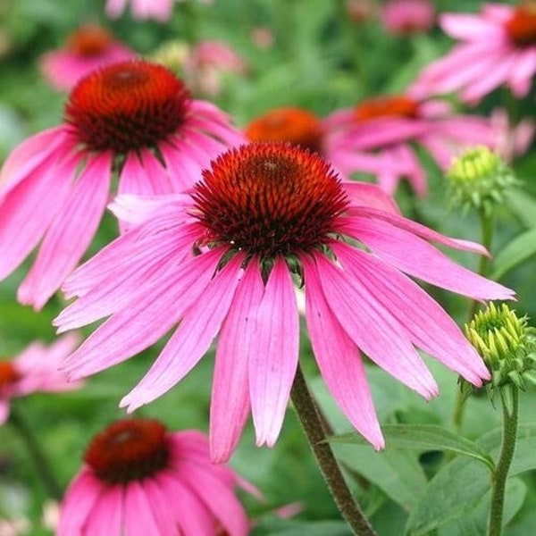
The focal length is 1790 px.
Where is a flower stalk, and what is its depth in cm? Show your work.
Location: (326, 456)
Edge pixels: (297, 366), (360, 534)
Span in the image = sqrt((360 - 297)^2 + (534 - 366)^2) = 179 px
Real span: about 4.1 cm
Depth = focal length * real span / span in the image = 1790 * 4.1 / 179 = 41.0 cm
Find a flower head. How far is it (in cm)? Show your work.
Location: (255, 289)
Edge pixels: (65, 286), (508, 297)
Span in the image = sqrt((508 - 65)^2 + (297 - 286)^2) = 443 px
Real span: about 10.0 cm
Depth = focal length * real span / span in the image = 1790 * 10.0 / 443 = 40.4 cm
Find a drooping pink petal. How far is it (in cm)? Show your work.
Location: (234, 367)
Edge pixels: (218, 462), (252, 260)
Span in the image = sqrt((252 - 218)^2 + (462 - 260)^2) = 205 px
Real span: about 4.4 cm
Depth = focal length * real span / span in the image = 1790 * 4.4 / 205 = 38.4 cm
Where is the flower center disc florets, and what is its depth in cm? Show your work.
Location: (269, 200)
Edge pixels: (196, 200), (346, 200)
Span in the image = 346 - 196 = 150 px
Real span: about 3.5 cm
Depth = focal length * real span / span in the image = 1790 * 3.5 / 150 = 41.8 cm
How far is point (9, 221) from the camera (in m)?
0.488
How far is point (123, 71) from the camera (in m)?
0.527
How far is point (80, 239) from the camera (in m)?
0.477
